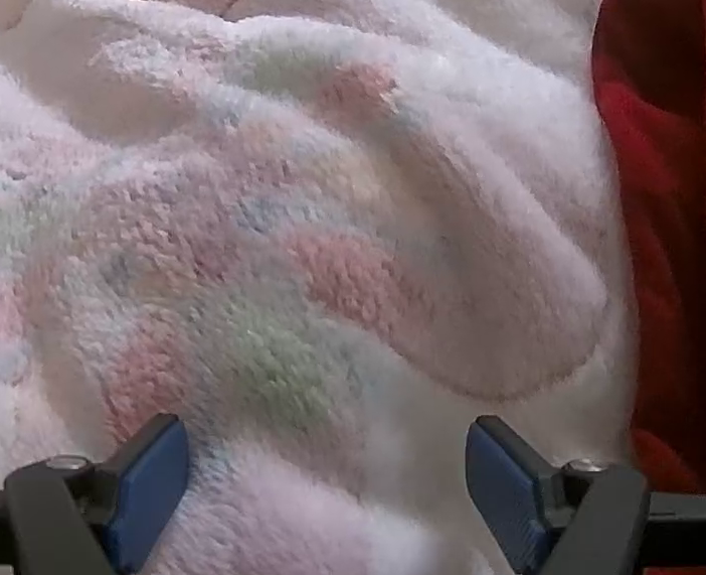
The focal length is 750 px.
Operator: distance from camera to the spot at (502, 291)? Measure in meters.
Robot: 0.185 m
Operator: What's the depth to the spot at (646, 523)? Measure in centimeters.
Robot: 9.0 cm
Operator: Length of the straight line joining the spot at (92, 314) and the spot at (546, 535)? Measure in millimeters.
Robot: 127 mm
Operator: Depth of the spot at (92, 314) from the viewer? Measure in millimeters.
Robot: 179 mm
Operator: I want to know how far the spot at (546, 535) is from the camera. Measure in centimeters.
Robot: 9.5 cm
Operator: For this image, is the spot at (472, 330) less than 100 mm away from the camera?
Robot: No
